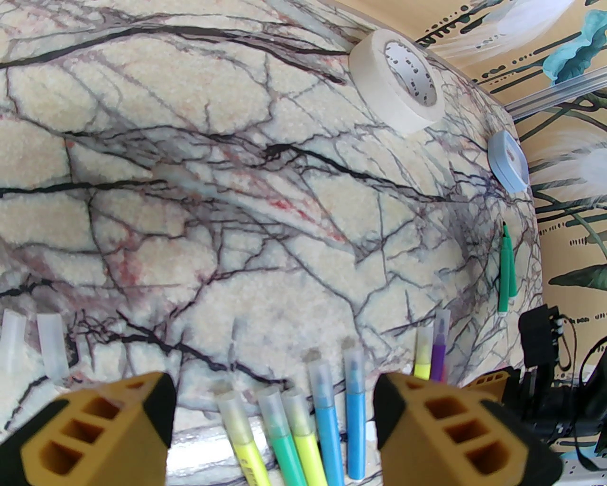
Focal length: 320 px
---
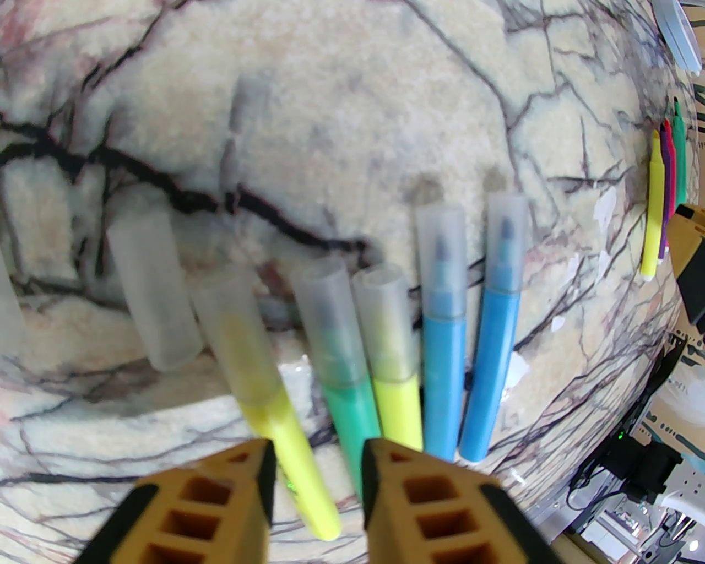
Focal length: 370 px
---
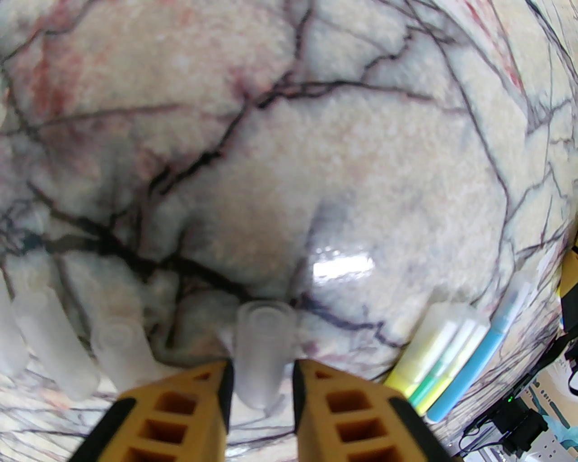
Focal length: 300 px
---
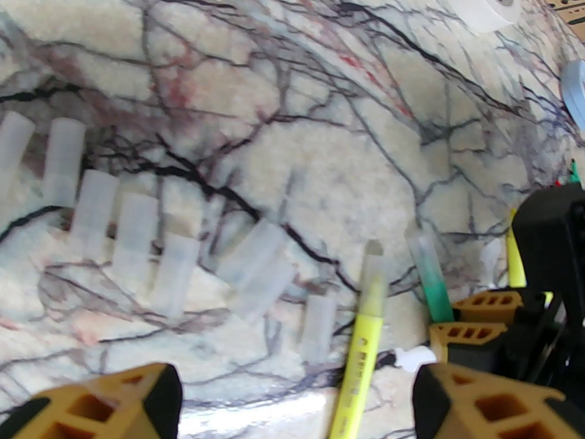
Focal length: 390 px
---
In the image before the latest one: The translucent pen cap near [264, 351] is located 1.8 centimeters from the end effector's fingertips.
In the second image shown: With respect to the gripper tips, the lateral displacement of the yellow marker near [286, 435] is 0.5 centimeters to the left.
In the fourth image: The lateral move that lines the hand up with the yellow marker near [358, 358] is 4.3 centimeters to the right.
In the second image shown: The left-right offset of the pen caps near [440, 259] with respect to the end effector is 4.4 centimeters to the right.
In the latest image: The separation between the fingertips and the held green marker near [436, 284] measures 18.1 centimeters.
